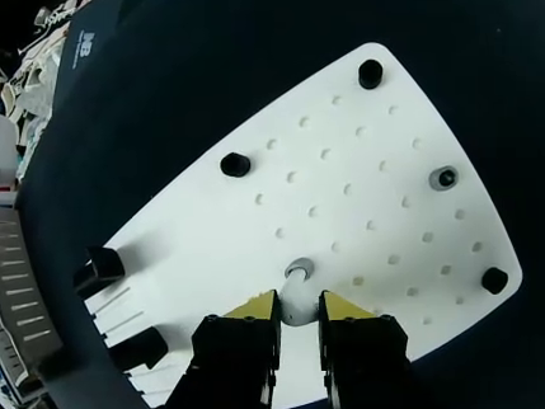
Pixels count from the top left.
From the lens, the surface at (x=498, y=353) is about 10.0 cm away.
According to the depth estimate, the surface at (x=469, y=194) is 10.4 cm from the camera.
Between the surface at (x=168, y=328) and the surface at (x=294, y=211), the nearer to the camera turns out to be the surface at (x=294, y=211).
